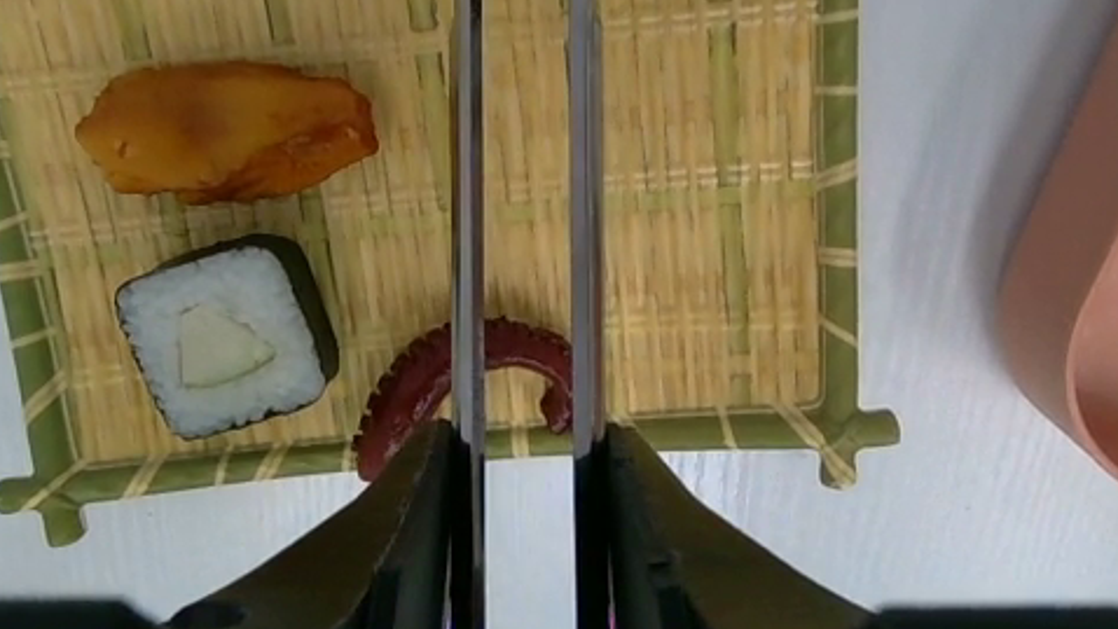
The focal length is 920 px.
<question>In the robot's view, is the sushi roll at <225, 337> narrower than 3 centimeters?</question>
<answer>no</answer>
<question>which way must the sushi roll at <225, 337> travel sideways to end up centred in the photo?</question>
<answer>right</answer>
